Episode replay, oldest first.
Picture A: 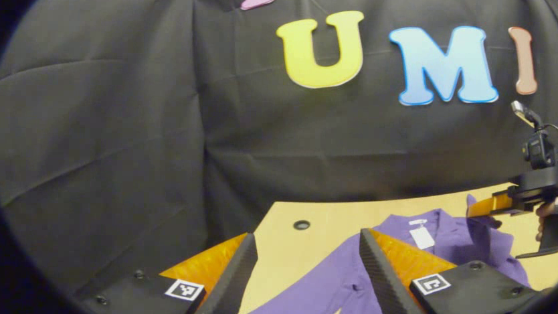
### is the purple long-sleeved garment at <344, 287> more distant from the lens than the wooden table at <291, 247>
Nope.

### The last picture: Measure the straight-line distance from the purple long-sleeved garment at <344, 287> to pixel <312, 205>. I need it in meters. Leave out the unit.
0.438

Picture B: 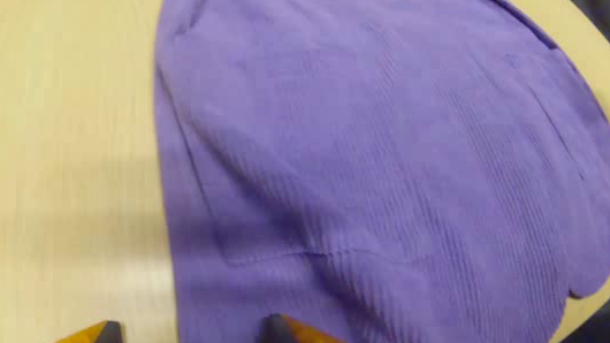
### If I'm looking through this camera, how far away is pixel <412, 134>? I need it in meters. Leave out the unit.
0.203

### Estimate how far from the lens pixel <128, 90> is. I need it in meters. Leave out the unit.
0.177

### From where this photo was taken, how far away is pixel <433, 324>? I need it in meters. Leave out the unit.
0.150

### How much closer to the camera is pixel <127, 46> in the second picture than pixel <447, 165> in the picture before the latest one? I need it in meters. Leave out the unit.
0.399

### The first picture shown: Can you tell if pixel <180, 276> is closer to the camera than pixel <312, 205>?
Yep.

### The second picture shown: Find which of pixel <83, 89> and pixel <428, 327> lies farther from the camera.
pixel <83, 89>

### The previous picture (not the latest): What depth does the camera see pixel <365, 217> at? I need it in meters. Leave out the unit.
0.637

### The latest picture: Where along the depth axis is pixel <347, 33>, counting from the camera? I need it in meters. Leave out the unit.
0.233

